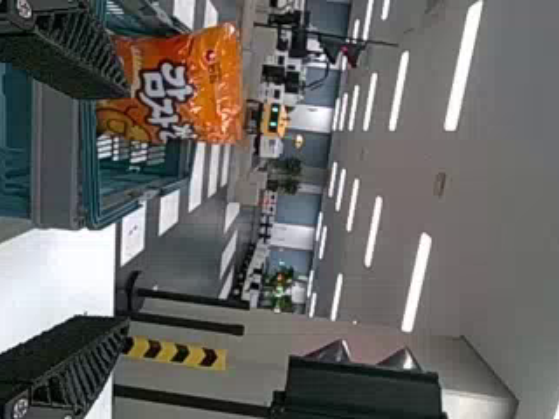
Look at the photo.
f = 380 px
The camera depth at the spot at (189,18) is eleven feet.
The direct distance between the spot at (282,370) and the spot at (425,189) works out to ten feet.
The range from the camera to the spot at (308,360) is six feet.
From the viewpoint of this photo, the spot at (292,170) is thirty-seven feet away.
Of the spot at (425,189) and the spot at (282,370), the one in front from the camera's view is the spot at (282,370).
The camera sees the spot at (469,245) at a depth of eleven feet.
The depth of the spot at (551,187) is eight feet.
